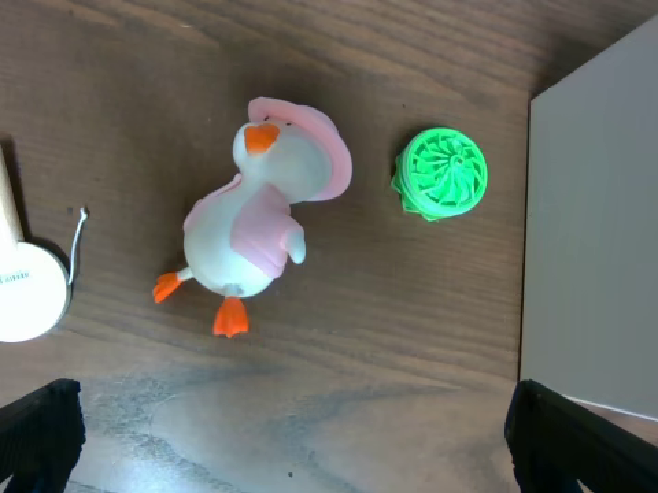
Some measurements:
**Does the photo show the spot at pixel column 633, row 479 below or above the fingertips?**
Below

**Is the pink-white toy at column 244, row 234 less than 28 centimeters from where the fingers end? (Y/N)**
Y

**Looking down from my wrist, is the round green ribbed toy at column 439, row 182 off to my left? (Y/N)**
N

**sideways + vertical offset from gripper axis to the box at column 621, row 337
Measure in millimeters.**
Right: 151 millimeters, then down: 52 millimeters

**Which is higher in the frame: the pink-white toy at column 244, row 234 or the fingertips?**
The pink-white toy at column 244, row 234

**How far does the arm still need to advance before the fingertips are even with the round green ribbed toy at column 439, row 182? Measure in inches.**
About 6.7 inches

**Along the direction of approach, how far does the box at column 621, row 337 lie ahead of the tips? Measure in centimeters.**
About 9.0 centimeters

